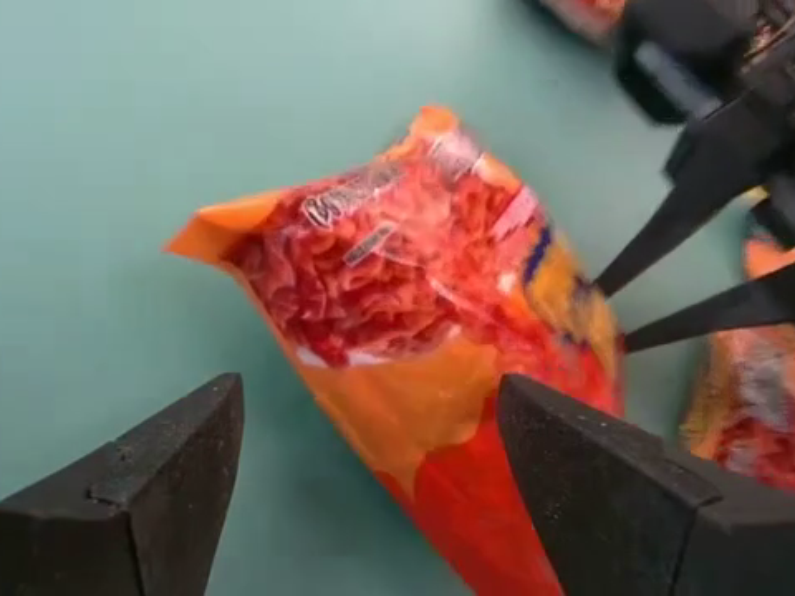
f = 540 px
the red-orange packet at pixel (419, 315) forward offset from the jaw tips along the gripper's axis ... 12 mm
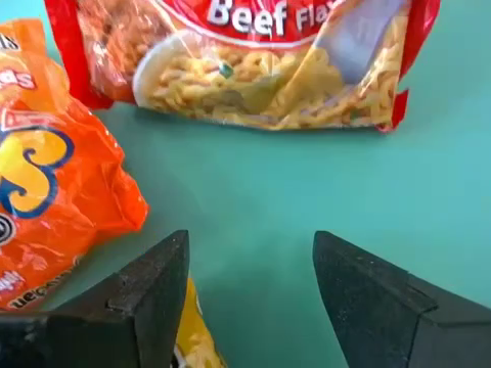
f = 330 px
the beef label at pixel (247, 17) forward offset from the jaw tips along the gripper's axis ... 17 mm
